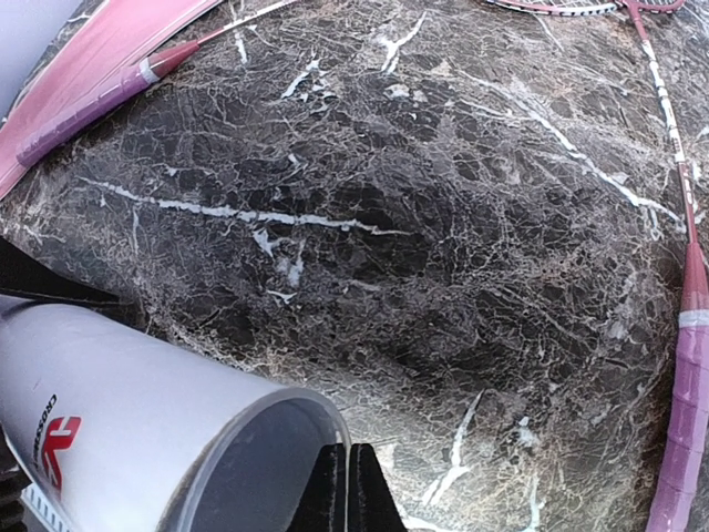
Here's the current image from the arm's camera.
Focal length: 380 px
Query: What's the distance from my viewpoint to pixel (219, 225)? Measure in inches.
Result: About 9.2 in.
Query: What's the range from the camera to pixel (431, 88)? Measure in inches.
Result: About 8.9 in.
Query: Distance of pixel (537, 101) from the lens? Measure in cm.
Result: About 21.2 cm.
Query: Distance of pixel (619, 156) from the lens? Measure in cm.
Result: About 19.5 cm.
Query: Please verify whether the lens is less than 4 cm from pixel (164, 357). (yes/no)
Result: No.
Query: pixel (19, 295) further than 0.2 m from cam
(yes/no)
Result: No.
